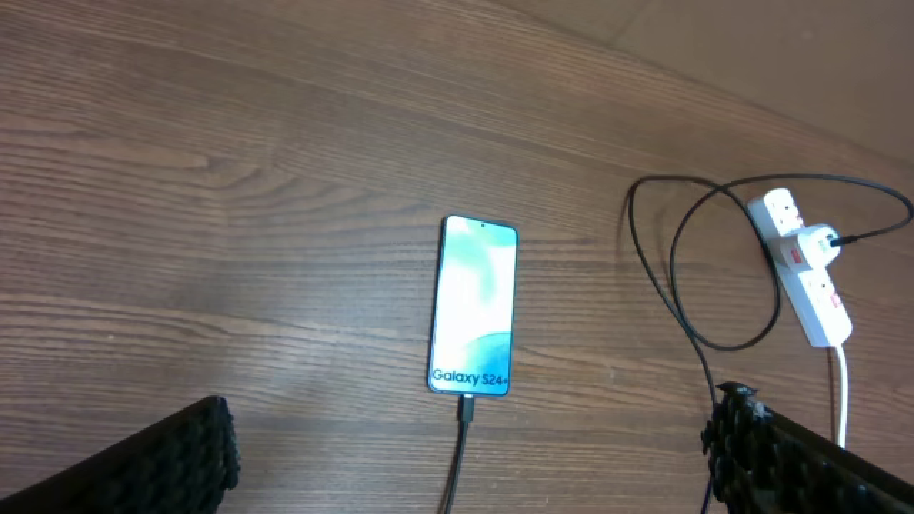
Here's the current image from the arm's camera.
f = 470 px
the phone located at (474, 297) from gripper fingertips: 13 in
